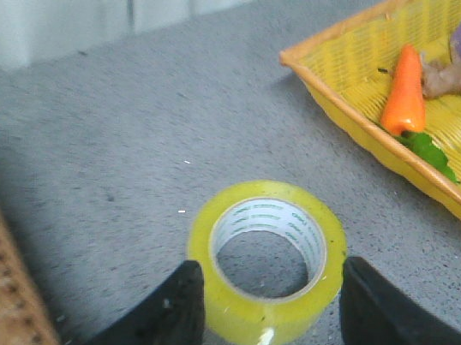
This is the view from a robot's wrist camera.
(1) What's the depth of the tape at [276, 207] in this frame?
1. 7.9 cm 2. 32.1 cm 3. 15.9 cm 4. 3.9 cm
Solution: 2
(2) how wide the tape at [276, 207] is?
1. 42.9 cm 2. 10.6 cm 3. 21.3 cm
Solution: 2
